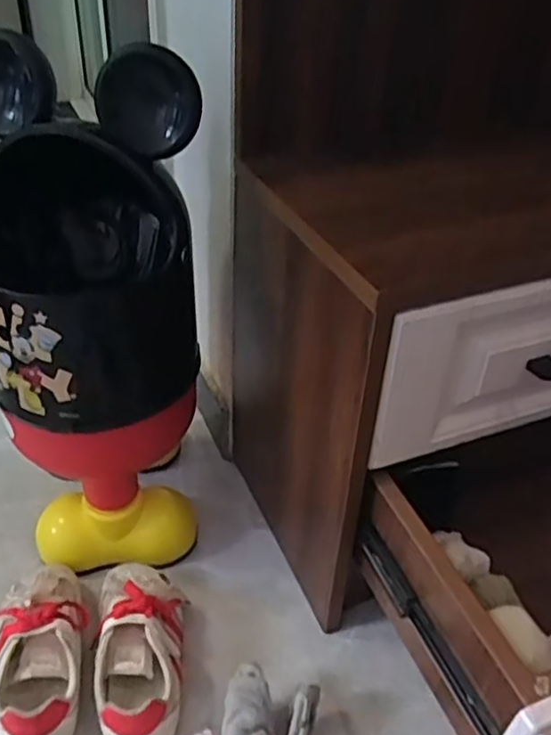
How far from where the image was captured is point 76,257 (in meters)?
0.799

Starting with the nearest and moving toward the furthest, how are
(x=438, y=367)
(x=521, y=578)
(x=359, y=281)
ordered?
(x=359, y=281) < (x=438, y=367) < (x=521, y=578)

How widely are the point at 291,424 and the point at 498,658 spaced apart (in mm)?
319

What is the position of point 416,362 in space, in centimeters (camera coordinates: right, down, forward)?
(11.5, -0.4, 56.3)

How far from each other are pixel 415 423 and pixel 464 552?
13.4 cm

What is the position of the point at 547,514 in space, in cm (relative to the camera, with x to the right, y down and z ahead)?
(29.2, 15.8, 74.7)

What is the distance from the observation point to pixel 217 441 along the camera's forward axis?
1.007 meters

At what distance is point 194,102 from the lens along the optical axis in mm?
598

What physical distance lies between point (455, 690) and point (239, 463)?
44.9 centimetres

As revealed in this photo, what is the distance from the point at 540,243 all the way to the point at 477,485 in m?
0.282

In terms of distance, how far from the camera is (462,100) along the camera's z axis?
33.12 inches

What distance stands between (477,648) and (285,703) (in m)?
0.261

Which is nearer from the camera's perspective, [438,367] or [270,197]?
[438,367]

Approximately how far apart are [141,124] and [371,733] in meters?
0.626

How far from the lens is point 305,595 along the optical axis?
805mm

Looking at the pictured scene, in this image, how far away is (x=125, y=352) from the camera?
73.6 cm

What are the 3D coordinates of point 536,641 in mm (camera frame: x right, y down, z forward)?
(216, 227, 578)

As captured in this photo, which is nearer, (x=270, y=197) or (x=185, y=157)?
(x=270, y=197)

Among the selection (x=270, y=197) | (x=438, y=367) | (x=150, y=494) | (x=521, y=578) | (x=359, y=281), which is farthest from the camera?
(x=150, y=494)

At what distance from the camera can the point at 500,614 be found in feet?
1.930

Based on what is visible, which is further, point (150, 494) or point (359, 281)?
point (150, 494)

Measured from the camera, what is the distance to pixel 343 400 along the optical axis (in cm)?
60.6

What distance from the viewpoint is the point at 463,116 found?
0.901 meters
